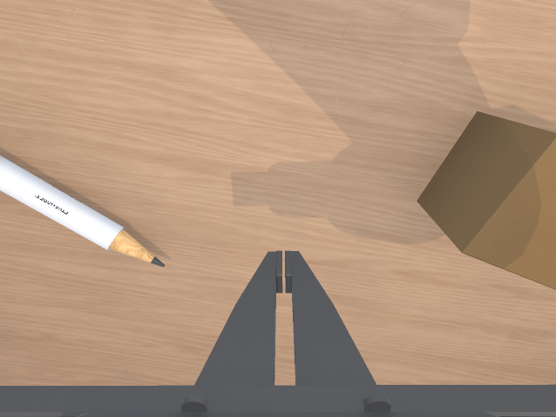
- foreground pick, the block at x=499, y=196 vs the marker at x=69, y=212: block
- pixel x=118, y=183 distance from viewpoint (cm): 18
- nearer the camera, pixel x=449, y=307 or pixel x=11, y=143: pixel x=11, y=143
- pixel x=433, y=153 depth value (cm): 16
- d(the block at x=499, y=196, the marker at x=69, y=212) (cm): 21
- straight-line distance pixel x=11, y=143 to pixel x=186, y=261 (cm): 12
